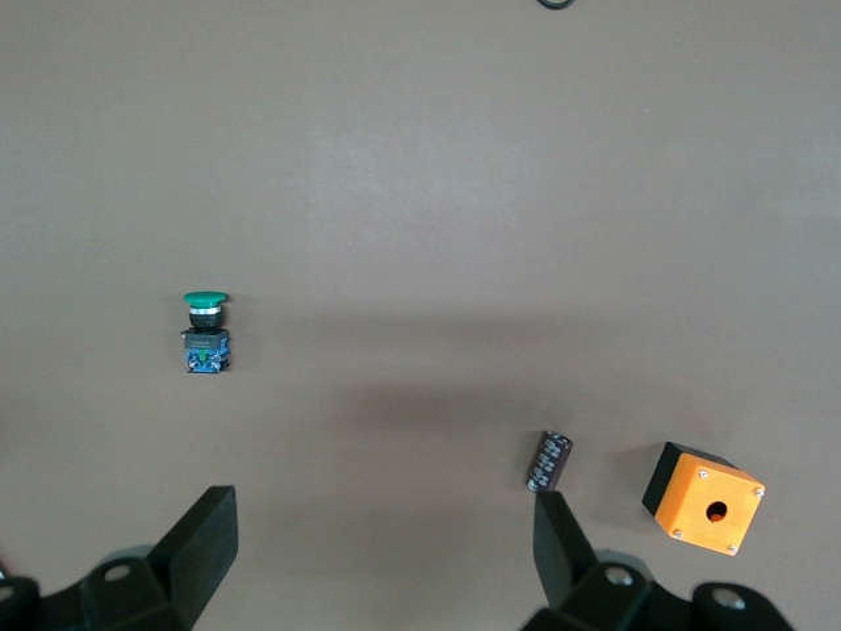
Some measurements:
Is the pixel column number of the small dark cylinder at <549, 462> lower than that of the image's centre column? No
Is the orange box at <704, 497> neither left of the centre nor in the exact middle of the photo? Yes
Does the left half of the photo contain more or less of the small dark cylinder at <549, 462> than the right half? Less
